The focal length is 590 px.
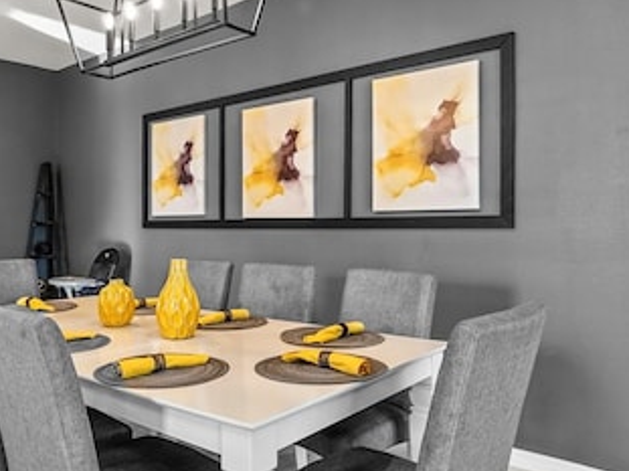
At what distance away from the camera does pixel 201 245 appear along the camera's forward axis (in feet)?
13.2

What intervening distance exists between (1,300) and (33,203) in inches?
98.4

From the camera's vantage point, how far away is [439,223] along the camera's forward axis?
9.76 ft

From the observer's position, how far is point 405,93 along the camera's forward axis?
3051 mm

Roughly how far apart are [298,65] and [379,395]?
7.71ft

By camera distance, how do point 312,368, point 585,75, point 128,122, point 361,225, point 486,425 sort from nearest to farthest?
1. point 486,425
2. point 312,368
3. point 585,75
4. point 361,225
5. point 128,122

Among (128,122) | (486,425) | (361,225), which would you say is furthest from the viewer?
(128,122)

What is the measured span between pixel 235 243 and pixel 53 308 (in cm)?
142

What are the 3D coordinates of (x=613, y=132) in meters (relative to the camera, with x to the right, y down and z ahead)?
(1.22, -0.43, 2.52)

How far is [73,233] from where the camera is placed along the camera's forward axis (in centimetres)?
515

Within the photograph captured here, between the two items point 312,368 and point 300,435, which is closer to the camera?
point 300,435

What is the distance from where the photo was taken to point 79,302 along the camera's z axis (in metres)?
2.90

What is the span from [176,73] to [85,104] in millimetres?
1292

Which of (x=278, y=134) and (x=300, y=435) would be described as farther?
(x=278, y=134)

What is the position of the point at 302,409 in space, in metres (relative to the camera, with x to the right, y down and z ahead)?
(-0.03, 0.40, 1.37)

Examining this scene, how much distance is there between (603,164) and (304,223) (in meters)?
1.57

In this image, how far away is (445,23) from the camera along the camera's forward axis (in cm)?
296

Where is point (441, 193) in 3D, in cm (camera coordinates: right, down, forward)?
(61, -21, 296)

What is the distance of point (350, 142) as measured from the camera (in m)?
3.27

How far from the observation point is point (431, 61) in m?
2.98

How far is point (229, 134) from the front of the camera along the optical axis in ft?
12.7

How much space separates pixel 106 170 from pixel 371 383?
3.84 m

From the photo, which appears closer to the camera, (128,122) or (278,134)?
(278,134)
